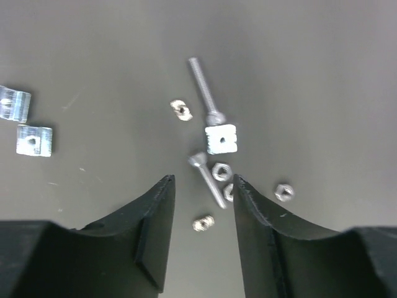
Query: How far forward, along the gripper's axis, is the long screw @ (204, 87) from the tips of the jaws? I need it in cm.
Result: Approx. 6.0 cm.
Query: Where is the short screw @ (207, 181) left-right relative to the gripper fingers, and how far? I need it in cm.
Result: Right 0.4 cm.
Query: So if I just push forward from here, do I pass within 5 cm of the long screw @ (204, 87)? (yes/no)
Result: Yes.
Query: Is my end effector aligned on the square nut @ (221, 140) inside 3 cm? (yes/no)
Result: Yes.
Query: Robot, how far forward along the gripper's pointing direction is the short screw @ (207, 181) from your fingertips? I need it in cm.
Result: Approx. 1.8 cm.
